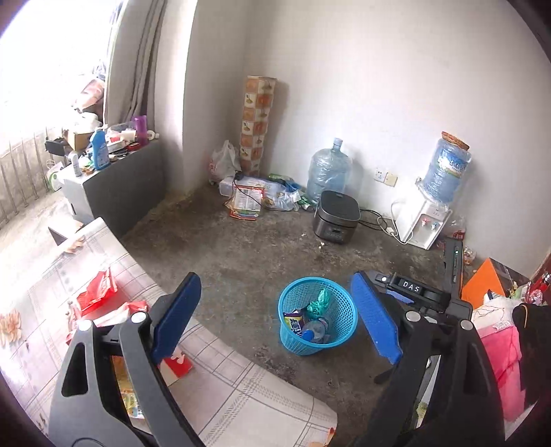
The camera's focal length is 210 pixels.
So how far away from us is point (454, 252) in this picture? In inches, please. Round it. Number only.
8
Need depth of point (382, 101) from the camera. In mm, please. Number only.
1121
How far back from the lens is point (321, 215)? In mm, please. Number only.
1104
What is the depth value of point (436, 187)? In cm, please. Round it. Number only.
106
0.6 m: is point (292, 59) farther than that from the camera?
Yes.
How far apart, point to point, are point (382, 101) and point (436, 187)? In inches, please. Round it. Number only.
26
